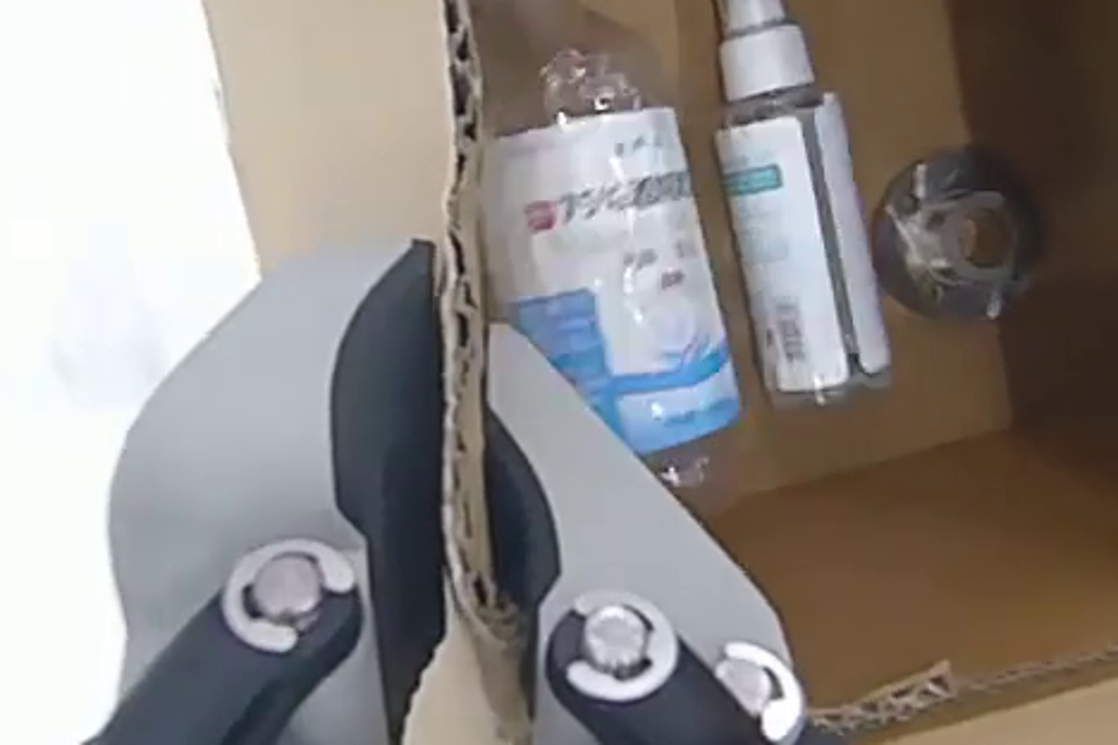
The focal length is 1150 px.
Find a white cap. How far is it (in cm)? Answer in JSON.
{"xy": [758, 41], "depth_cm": 34.6}
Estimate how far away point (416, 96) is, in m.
0.13
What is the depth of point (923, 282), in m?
0.37
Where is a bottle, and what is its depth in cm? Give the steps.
Pixel: (789, 180)
Edges: (725, 186), (851, 160)
Apparent size = √((851 − 725)² + (186 − 160)²) = 129 px
True size ≈ 3.8 cm
Distance = focal length × true size / apparent size = 1150 × 3.8 / 129 = 33.9 cm
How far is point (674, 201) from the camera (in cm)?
29.8
